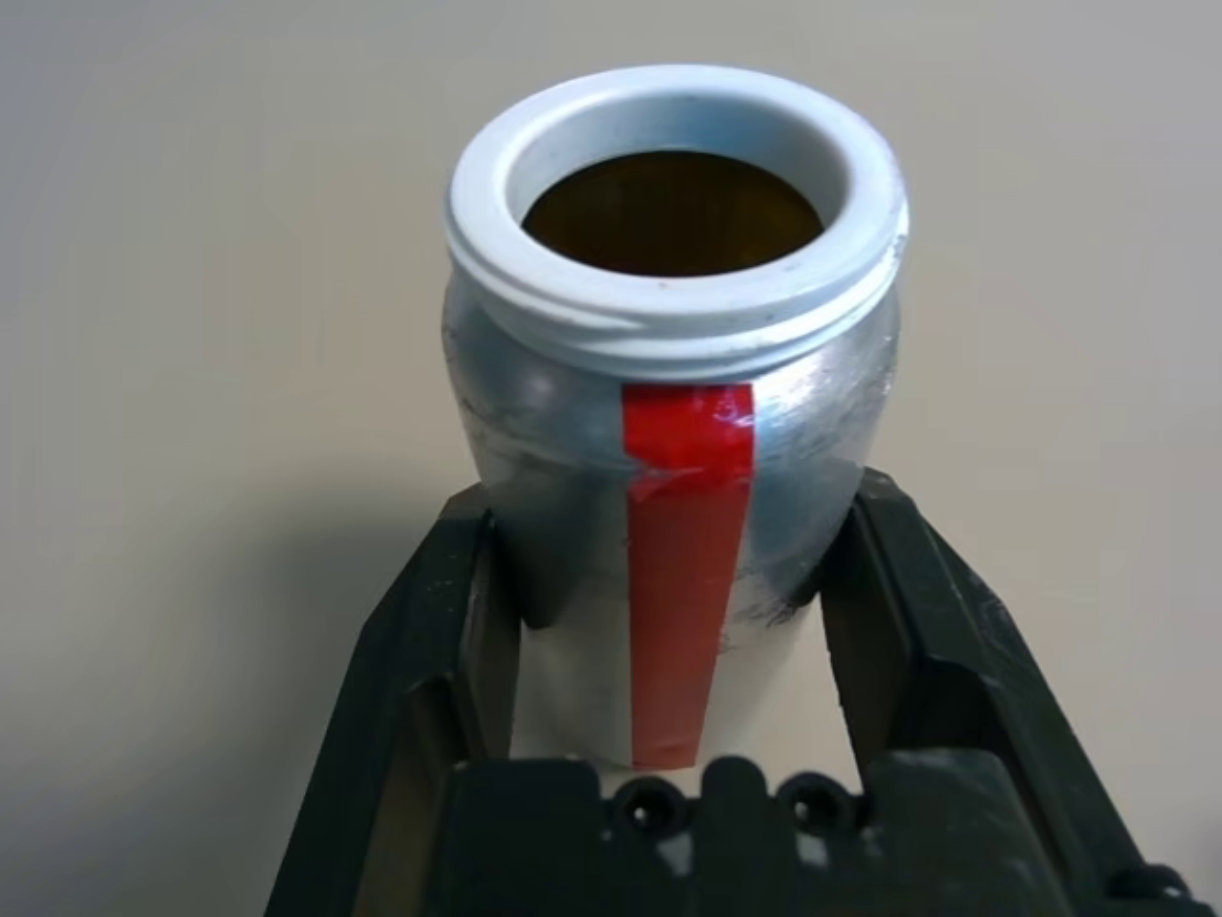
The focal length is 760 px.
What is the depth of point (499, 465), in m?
0.08
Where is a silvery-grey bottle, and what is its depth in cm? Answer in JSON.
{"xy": [676, 237], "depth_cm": 9.7}
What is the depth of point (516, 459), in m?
0.08
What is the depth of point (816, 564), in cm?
9.9
